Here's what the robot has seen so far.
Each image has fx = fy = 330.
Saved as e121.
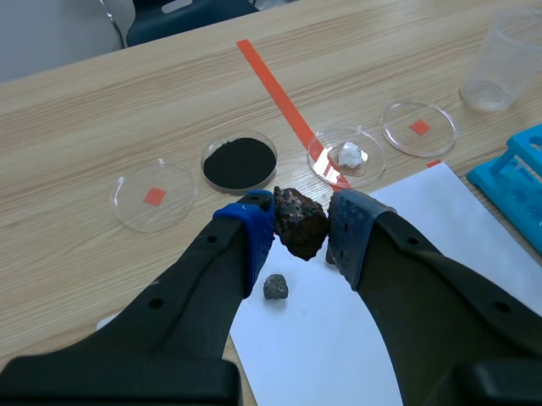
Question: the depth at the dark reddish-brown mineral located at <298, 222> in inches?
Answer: 5.4 inches

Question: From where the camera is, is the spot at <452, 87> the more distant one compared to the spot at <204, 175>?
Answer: yes

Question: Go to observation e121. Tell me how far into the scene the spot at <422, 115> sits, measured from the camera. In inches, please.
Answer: 16.9 inches

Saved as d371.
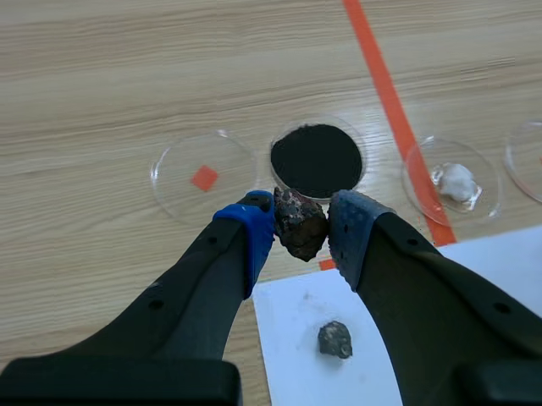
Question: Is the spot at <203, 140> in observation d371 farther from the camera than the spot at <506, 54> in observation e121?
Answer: no

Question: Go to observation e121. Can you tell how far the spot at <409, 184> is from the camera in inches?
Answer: 14.7 inches

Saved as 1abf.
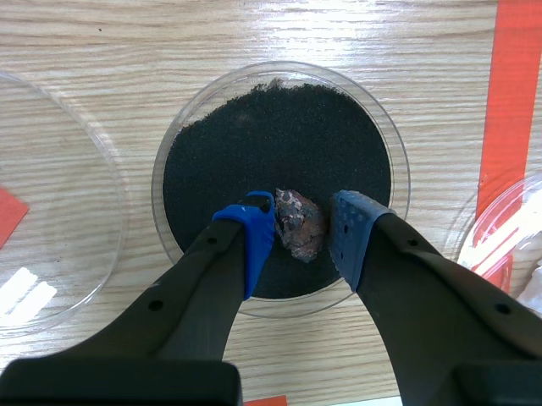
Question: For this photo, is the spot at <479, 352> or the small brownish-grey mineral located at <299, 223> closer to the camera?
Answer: the spot at <479, 352>

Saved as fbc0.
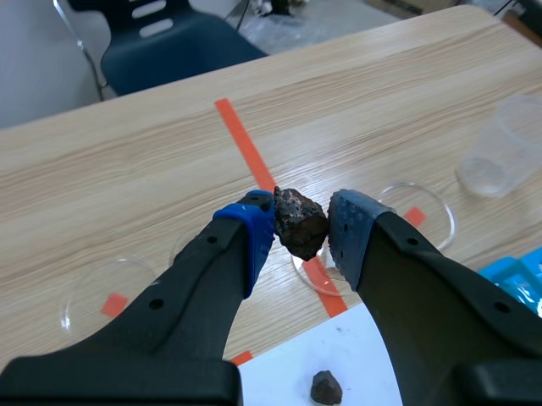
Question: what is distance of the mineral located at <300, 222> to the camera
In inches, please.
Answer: 5.4 inches

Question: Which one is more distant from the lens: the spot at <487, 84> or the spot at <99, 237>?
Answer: the spot at <487, 84>

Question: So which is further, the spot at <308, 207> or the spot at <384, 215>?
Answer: the spot at <308, 207>

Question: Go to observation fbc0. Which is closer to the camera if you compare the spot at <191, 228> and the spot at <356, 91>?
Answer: the spot at <191, 228>

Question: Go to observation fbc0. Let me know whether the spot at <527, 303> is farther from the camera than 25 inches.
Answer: no

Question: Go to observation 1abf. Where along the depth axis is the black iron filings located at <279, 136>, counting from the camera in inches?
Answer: 4.7 inches

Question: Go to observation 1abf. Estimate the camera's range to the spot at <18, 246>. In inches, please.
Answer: 4.7 inches

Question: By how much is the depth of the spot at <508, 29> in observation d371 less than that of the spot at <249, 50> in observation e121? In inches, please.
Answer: 4.9 inches

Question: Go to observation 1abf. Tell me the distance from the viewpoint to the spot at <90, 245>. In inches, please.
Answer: 4.8 inches

